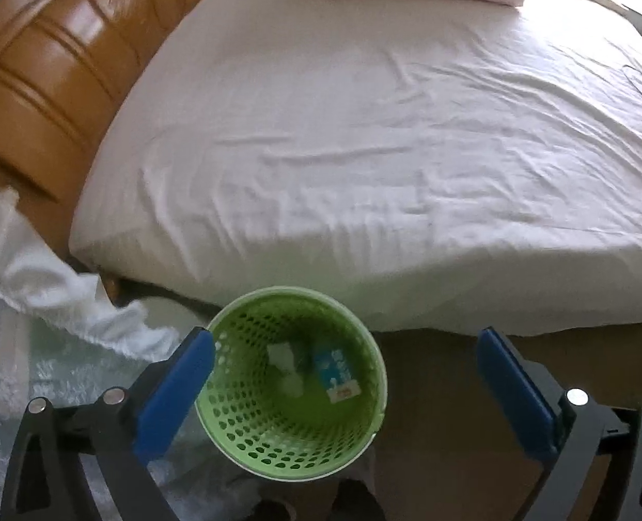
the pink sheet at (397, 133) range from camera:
52 centimeters
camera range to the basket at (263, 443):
44 centimeters
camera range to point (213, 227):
52 centimeters
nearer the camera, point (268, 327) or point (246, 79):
point (268, 327)
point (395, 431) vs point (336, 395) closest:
point (336, 395)
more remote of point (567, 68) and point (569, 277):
point (567, 68)
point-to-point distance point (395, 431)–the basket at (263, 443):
51 centimeters
